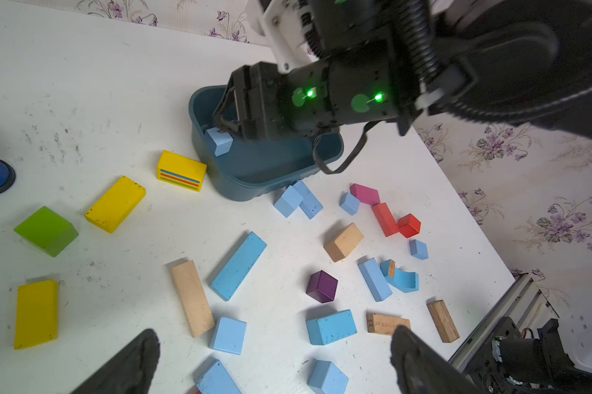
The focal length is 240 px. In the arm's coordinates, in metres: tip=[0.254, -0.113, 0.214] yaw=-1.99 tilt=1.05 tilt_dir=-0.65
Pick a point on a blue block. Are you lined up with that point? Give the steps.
Blue block: at (228, 281)
Spot straight below the gripper: (205, 349)
Error right in the image ≈ 0.015 m
Error up in the image ≈ 0.068 m
Image right, in the arm's axes = (cos(yaw), sin(yaw)) = (cos(-1.99), sin(-1.99)) = (-0.407, -0.913)
Image up, in the arm's axes = (-sin(yaw), cos(yaw)) = (0.913, -0.407)
Move = error right × image right + error up × image up = 0.015 × (-0.407, -0.913) + 0.068 × (0.913, -0.407) = (0.056, -0.041) m
New position = tip + move = (0.254, -0.113) + (0.056, -0.041) = (0.310, -0.154) m
Distance to move = √(0.056² + (-0.041)²) = 0.069 m
Lined up (within 0.02 m)? 0.069 ≥ 0.02, so no
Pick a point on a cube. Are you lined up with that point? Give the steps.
Cube: at (46, 230)
Spot straight below the gripper: (205, 349)
Error right in the image ≈ -0.166 m
Error up in the image ≈ 0.089 m
Image right, in the arm's axes = (cos(yaw), sin(yaw)) = (cos(-1.99), sin(-1.99)) = (-0.407, -0.913)
Image up, in the arm's axes = (-sin(yaw), cos(yaw)) = (0.913, -0.407)
Move = error right × image right + error up × image up = -0.166 × (-0.407, -0.913) + 0.089 × (0.913, -0.407) = (0.149, 0.115) m
New position = tip + move = (0.254, -0.113) + (0.149, 0.115) = (0.403, 0.002) m
Distance to move = √(0.149² + 0.115²) = 0.188 m
Lined up (within 0.02 m)? 0.188 ≥ 0.02, so no
